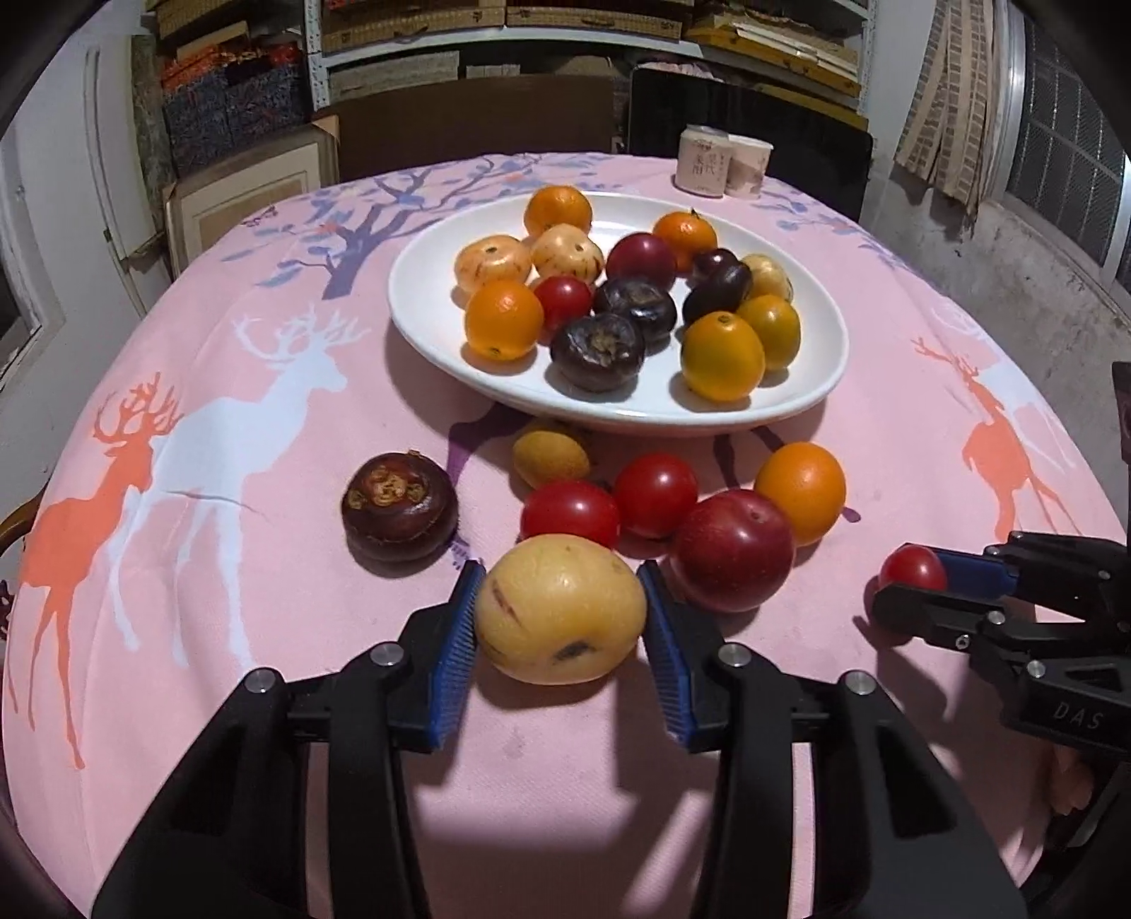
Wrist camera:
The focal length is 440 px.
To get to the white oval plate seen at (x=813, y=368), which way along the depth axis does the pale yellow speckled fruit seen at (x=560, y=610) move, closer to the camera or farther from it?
farther
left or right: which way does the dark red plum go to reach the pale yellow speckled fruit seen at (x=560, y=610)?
left
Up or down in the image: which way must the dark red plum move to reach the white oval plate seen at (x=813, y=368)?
up
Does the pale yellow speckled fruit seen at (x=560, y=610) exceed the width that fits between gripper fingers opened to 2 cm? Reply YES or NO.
YES
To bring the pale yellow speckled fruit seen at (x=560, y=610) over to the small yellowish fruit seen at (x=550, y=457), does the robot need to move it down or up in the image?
up
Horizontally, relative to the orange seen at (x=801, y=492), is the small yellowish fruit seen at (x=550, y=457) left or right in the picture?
left
